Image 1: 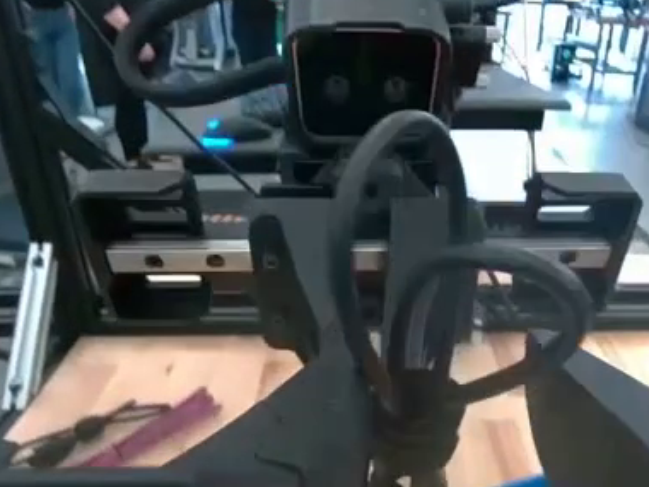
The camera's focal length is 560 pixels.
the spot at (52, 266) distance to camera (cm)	58.6
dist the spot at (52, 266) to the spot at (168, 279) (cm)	44.7
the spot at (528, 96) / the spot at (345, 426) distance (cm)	113.2
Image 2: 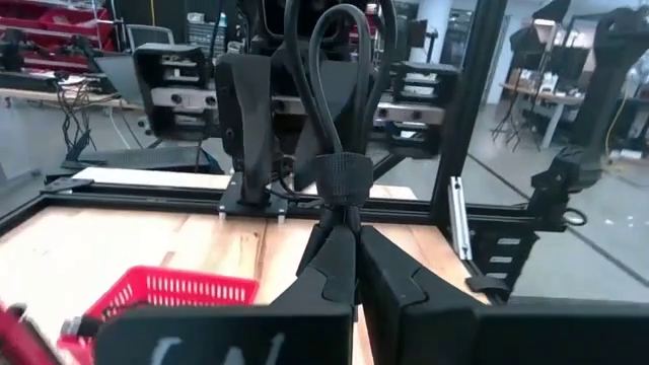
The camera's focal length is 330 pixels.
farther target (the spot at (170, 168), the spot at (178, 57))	spot at (170, 168)
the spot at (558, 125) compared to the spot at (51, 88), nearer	spot at (51, 88)
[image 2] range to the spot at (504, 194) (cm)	298.3
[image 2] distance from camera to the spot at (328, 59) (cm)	16.1
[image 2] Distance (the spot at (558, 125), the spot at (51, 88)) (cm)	473.0
